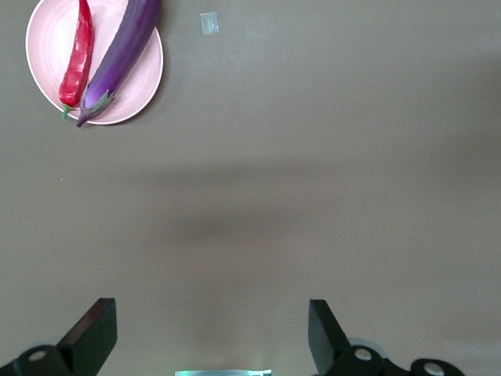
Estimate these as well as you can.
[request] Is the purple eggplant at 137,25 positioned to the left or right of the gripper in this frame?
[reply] Going by the photo, left.
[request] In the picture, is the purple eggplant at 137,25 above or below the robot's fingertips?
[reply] The purple eggplant at 137,25 appears above the robot's fingertips in the picture.
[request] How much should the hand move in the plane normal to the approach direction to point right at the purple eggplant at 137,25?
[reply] Shift 12.1 centimetres to the left and 24.8 centimetres up.
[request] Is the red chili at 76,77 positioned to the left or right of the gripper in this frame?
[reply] Going by the photo, left.
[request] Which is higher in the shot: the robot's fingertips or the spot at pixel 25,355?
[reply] In the shot, the robot's fingertips appear higher than the spot at pixel 25,355.
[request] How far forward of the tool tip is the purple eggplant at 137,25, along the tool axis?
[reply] I'd say 29.2 centimetres.
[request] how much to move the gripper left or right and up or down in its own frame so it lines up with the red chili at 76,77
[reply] Aligning the claw with the red chili at 76,77 in gripper coordinates takes 22.3 centimetres to the left and 18.9 centimetres up.
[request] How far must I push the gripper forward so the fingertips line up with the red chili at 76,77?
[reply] 32.9 centimetres.
